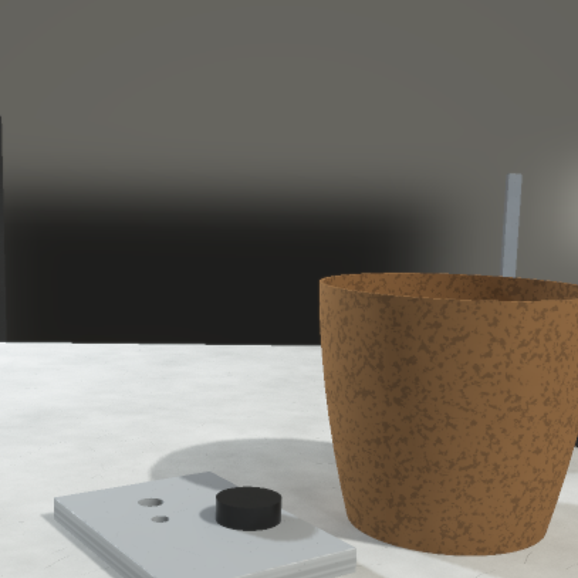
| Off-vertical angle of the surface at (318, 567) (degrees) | 0 |
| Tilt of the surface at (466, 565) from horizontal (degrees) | 0 |
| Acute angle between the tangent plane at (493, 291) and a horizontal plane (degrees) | 88 |
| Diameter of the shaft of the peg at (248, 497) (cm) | 3 |
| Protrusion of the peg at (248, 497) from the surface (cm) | 1 |
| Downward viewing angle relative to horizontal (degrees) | 6 |
